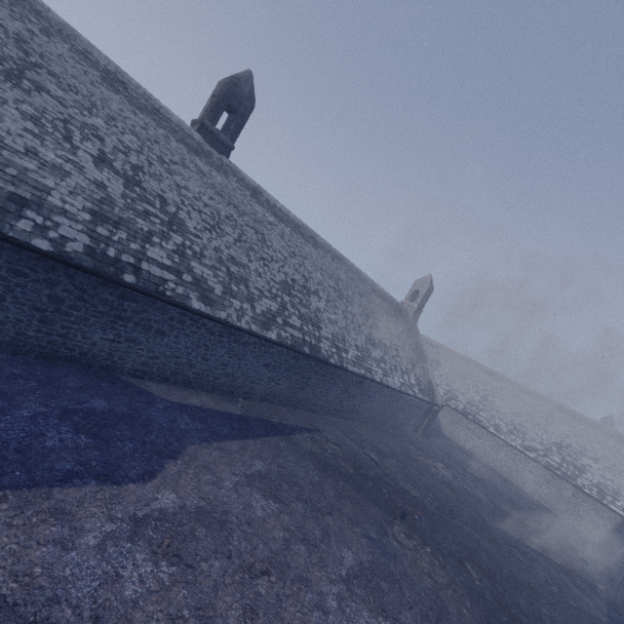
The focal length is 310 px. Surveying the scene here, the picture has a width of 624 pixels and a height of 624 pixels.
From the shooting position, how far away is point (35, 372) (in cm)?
787

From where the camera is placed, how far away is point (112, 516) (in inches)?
217

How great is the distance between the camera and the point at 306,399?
52.1 ft

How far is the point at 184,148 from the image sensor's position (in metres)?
13.5

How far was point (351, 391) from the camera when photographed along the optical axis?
18.1 m

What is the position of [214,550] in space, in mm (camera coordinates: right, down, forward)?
(-1872, 4555, 5961)

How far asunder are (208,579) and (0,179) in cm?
970

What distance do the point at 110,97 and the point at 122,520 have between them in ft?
43.9

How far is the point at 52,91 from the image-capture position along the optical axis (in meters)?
9.39

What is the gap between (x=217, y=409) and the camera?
11211 mm

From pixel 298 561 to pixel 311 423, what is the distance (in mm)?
8161

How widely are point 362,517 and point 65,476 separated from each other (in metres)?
8.08

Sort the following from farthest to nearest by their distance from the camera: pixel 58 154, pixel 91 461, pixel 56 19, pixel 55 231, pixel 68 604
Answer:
pixel 56 19 > pixel 58 154 > pixel 55 231 > pixel 91 461 > pixel 68 604

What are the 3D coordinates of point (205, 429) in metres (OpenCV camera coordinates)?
(-3.29, 3.62, 9.62)

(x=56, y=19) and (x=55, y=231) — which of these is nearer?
(x=55, y=231)

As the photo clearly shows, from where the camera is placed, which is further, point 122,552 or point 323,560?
point 323,560

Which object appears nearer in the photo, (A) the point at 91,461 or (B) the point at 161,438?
(A) the point at 91,461

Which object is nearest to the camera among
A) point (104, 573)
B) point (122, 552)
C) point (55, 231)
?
point (104, 573)

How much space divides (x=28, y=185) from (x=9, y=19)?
19.8 ft

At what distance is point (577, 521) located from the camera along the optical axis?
25359 millimetres

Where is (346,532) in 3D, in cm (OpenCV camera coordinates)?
(96, 612, 864)

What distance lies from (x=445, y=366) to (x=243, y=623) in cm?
3925

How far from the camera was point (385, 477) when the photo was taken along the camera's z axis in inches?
542
